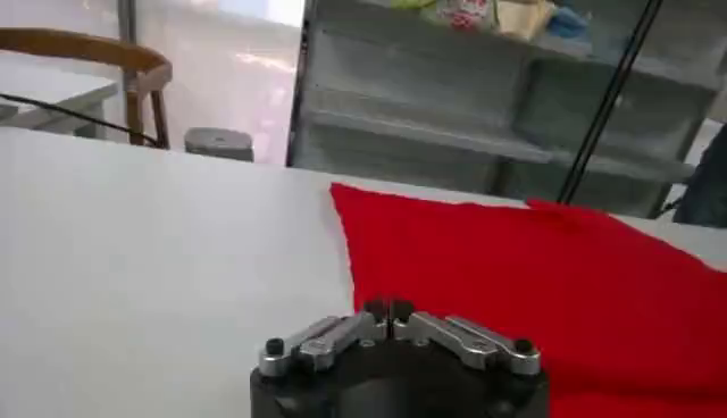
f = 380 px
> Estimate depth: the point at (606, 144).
The camera sees the point at (606, 144) at a depth of 172 cm.
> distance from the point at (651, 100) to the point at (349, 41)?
The real-world distance between the point at (651, 100) and the point at (349, 41) is approximately 139 cm.
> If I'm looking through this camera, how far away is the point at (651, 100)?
The distance between the camera and the point at (651, 100) comes out to 169 cm.
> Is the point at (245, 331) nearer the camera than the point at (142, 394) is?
No
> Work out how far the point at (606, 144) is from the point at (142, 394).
A string stretched from the point at (606, 144) to the point at (142, 394) would measure 201 cm.
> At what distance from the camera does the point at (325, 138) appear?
The camera sees the point at (325, 138) at a depth of 155 cm.
